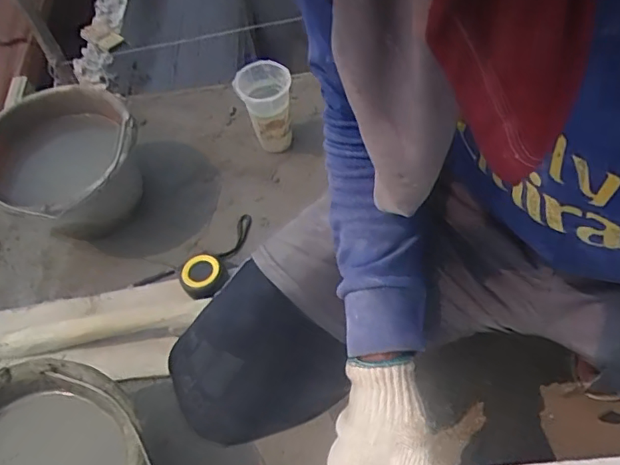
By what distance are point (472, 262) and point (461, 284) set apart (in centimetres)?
2.4

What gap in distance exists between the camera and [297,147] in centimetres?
101.2

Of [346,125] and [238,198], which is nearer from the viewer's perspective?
[346,125]

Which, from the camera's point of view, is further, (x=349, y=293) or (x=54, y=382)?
(x=54, y=382)

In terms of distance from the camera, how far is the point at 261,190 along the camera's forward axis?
37.29 inches

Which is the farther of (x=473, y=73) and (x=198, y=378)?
(x=198, y=378)

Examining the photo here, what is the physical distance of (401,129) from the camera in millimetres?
318

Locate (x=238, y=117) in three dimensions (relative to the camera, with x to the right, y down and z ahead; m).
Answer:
(-0.134, -0.219, 1.032)

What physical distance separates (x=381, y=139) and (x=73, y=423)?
53.2 centimetres

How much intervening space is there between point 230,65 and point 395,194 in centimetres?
258.0

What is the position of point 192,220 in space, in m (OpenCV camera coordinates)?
(-0.197, -0.020, 0.919)

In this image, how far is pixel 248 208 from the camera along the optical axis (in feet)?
3.03

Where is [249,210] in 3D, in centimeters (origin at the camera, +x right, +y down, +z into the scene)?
(-10.2, -3.7, 92.2)

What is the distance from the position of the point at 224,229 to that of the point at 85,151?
29.1 centimetres

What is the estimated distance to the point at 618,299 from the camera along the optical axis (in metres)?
0.47

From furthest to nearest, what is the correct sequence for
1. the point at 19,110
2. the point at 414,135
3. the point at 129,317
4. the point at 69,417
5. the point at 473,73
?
the point at 19,110 > the point at 129,317 > the point at 69,417 > the point at 414,135 > the point at 473,73

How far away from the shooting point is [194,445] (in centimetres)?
71.5

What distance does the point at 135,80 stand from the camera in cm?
142.8

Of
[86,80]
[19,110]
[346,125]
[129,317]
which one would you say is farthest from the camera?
[86,80]

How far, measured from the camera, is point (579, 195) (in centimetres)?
31.2

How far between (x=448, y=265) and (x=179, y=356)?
0.884 feet

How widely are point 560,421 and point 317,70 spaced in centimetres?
58.1

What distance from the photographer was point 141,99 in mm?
1089
